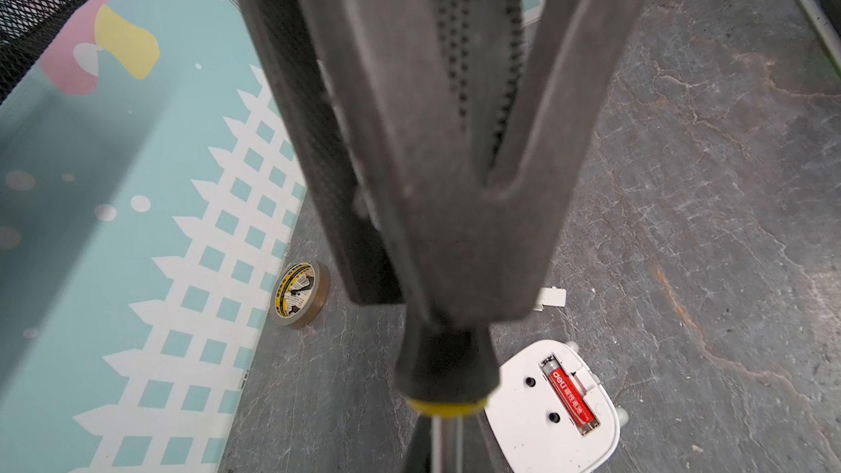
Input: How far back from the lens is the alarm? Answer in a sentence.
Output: I'd estimate 25.4 centimeters.
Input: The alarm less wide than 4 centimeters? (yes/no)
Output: No
